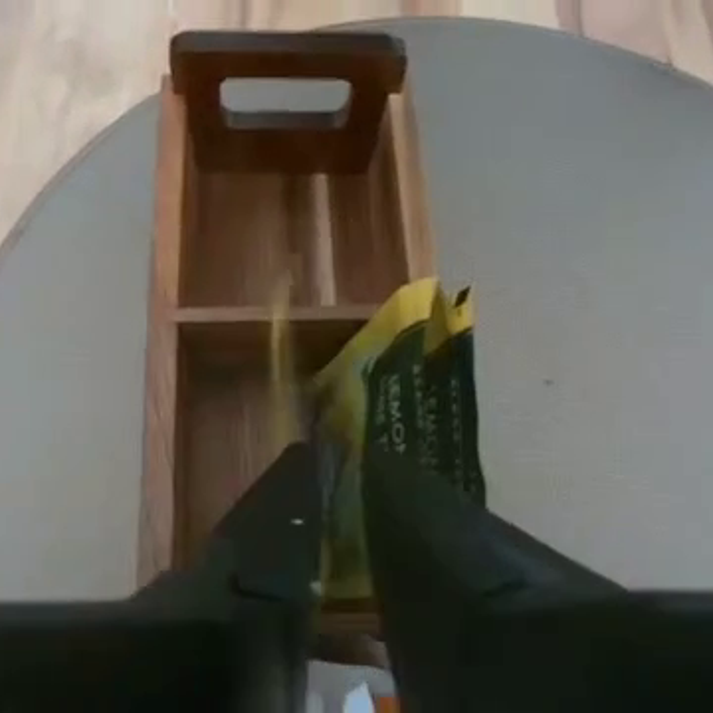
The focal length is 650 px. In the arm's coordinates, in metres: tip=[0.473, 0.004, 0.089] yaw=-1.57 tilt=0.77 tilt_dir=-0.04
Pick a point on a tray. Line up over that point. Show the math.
Tray: at (175, 325)
Spot straight below the gripper: (307, 547)
Offset right in the image ≈ -0.037 m
Offset up in the image ≈ 0.049 m
Image right, in the arm's axes = (cos(yaw), sin(yaw)) = (cos(-1.57), sin(-1.57)) = (0.001, -1.000)
Image up, in the arm's axes = (-sin(yaw), cos(yaw)) = (1.000, 0.001)
Move = offset right * image right + offset up * image up = -0.037 * (0.001, -1.000) + 0.049 * (1.000, 0.001) = (0.049, 0.037) m
Goal = tip + move = (0.473, 0.004) + (0.049, 0.037) = (0.522, 0.041) m
Length of the move = sqrt(0.049^2 + 0.037^2) = 0.061 m
Lined up to begin with (within 0.02 m)? 0.061 >= 0.02, so no
